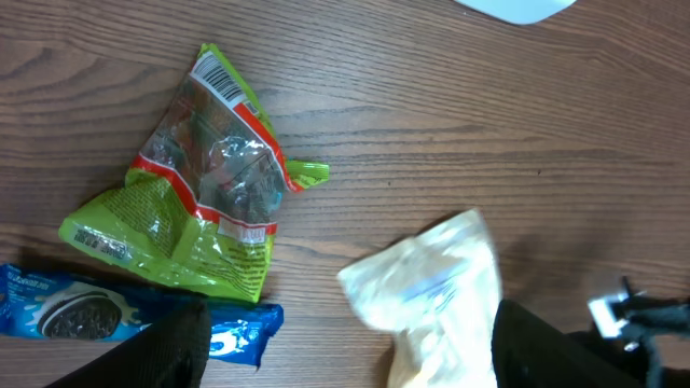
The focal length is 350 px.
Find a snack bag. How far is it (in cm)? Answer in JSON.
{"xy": [183, 226], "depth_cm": 22.8}
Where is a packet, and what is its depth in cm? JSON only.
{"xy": [423, 289], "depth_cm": 33.5}
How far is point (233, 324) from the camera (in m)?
0.261
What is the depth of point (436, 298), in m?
0.336
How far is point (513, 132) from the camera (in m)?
0.332
